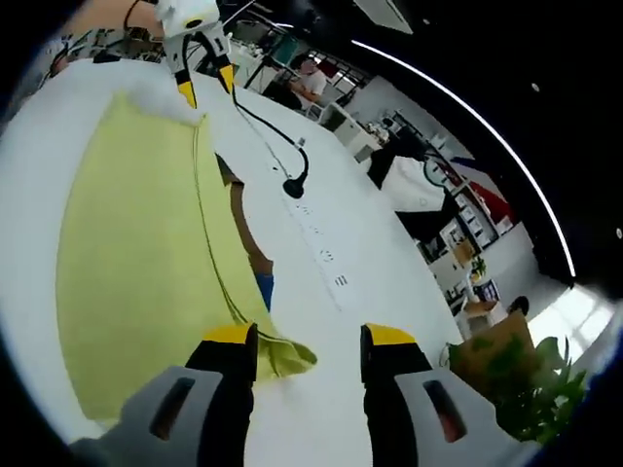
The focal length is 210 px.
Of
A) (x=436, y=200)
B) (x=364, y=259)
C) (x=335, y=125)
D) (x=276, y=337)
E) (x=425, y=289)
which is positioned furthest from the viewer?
(x=335, y=125)

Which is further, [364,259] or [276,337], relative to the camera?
[364,259]

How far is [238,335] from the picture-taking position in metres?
0.087

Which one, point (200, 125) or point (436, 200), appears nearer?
point (200, 125)

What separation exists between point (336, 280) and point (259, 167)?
0.708 ft

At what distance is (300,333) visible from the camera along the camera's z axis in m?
0.191

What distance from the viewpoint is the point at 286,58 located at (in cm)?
127.9

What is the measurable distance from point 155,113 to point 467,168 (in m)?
5.509

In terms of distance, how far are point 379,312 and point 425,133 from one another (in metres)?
5.448

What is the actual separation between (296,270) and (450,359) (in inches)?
21.10

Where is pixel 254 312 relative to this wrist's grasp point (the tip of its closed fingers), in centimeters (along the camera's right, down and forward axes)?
(-5.9, 1.5, 4.0)

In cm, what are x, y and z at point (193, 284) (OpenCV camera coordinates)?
(-9.4, 4.2, 14.5)

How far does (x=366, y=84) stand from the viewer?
4.881 meters

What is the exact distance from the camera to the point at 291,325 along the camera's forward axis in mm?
190

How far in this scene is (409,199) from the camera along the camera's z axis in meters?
0.810

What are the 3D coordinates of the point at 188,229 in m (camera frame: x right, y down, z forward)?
(-0.114, -0.004, 0.171)

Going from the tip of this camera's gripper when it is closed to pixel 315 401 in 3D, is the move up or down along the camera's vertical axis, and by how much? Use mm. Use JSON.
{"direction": "down", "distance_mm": 108}

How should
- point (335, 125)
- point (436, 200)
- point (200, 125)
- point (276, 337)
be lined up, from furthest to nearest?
point (335, 125) → point (436, 200) → point (200, 125) → point (276, 337)

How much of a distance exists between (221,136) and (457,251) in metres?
2.726

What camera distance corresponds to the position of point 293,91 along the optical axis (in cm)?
196.4

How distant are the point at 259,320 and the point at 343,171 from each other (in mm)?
548

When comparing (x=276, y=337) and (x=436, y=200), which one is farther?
(x=436, y=200)

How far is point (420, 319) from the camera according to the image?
39.2 centimetres

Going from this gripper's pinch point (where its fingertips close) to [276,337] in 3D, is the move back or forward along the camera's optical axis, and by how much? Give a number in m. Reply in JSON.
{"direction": "forward", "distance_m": 0.038}

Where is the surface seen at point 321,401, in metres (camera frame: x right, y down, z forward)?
(0.013, 0.166, 0.152)

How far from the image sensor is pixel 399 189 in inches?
32.82

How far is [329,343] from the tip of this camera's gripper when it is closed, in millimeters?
104
